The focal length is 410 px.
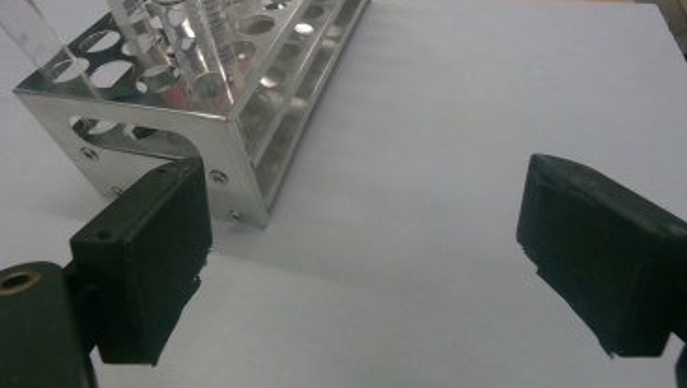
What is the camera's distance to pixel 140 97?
159 millimetres

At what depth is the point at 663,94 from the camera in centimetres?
25.2

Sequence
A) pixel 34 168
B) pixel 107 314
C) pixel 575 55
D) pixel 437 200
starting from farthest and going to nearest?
1. pixel 575 55
2. pixel 34 168
3. pixel 437 200
4. pixel 107 314

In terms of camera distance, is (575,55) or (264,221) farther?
(575,55)

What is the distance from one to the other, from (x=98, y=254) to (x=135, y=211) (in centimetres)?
1.0

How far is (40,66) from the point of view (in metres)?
0.164

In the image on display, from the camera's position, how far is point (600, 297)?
7.8cm

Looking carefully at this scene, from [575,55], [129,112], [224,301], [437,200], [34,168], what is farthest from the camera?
[575,55]

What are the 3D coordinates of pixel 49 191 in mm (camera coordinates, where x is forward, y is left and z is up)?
(228, 168, 2)

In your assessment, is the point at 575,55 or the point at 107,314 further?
the point at 575,55

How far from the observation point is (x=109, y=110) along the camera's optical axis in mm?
163

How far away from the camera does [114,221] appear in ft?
0.232

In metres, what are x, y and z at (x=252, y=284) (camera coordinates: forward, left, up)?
(0.185, 0.041, -0.041)

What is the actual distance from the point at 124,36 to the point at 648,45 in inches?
13.20

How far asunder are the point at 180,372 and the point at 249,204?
7.5 cm

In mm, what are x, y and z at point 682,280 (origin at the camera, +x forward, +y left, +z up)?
(68, -56, -14)

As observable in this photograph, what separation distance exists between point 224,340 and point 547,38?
29.7 cm

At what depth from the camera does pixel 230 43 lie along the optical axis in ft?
0.595

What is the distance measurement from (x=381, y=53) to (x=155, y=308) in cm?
26.4

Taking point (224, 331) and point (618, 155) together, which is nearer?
point (224, 331)

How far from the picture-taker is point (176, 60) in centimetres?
17.5

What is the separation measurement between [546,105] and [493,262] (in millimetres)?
123

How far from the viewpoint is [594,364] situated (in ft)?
0.515
